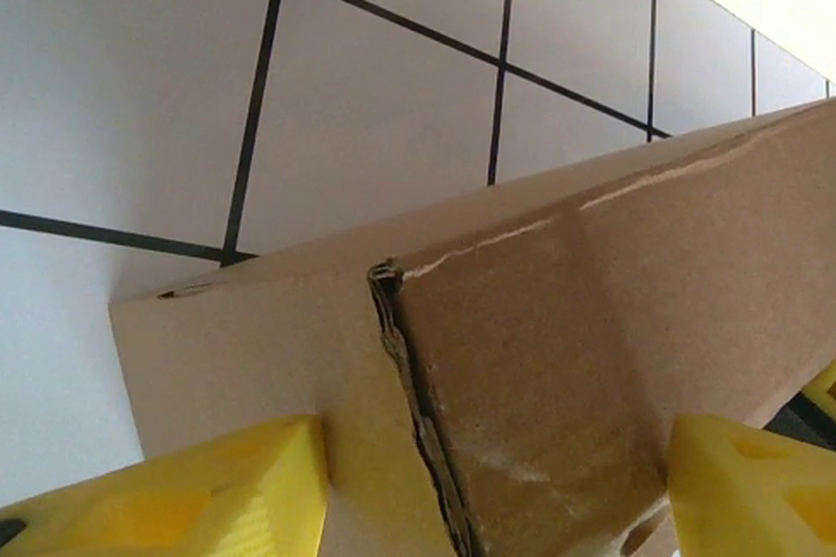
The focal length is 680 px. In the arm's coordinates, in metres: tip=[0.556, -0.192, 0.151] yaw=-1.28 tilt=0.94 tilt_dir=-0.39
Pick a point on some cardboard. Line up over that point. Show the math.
Cardboard: pixel (569, 307)
Going straight down, the gripper lands at: (495, 446)
Offset right in the picture ≈ 0.000 m
Offset up in the picture ≈ 0.018 m
Picture right, in the arm's axes = (cos(yaw), sin(yaw)) = (cos(-1.28), sin(-1.28)) = (0.287, -0.958)
Picture up, in the arm's axes = (-sin(yaw), cos(yaw)) = (0.958, 0.287)
Move = offset right × picture right + offset up × picture up = 0.000 × (0.287, -0.958) + 0.018 × (0.958, 0.287) = (0.017, 0.005) m
New position = tip + move = (0.556, -0.192) + (0.017, 0.005) = (0.573, -0.187) m
Distance to move = √(0.017² + 0.005²) = 0.018 m
Lined up before moving (within 0.02 m)? 0.018 < 0.02, so yes
